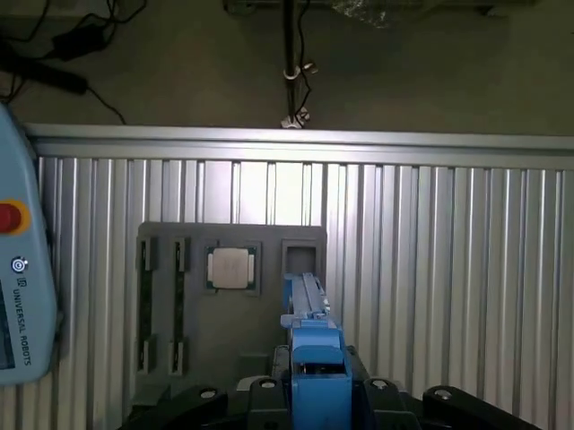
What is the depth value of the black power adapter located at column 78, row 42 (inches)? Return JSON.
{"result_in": 48.5}
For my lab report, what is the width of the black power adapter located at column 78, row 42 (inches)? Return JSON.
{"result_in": 3.7}
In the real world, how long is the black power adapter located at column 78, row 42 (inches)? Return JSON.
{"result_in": 7.4}
